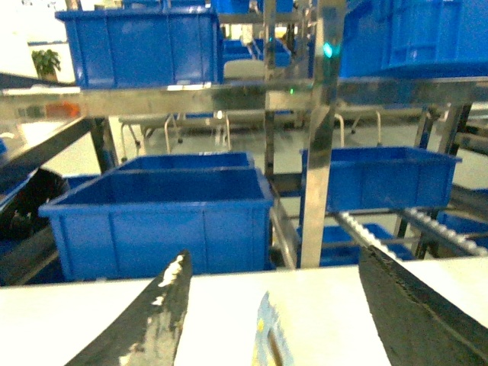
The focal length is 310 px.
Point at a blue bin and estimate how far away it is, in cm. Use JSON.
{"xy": [119, 226], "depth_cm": 61.7}
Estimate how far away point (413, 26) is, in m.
0.431
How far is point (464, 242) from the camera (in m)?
0.788
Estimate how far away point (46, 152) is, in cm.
89.8
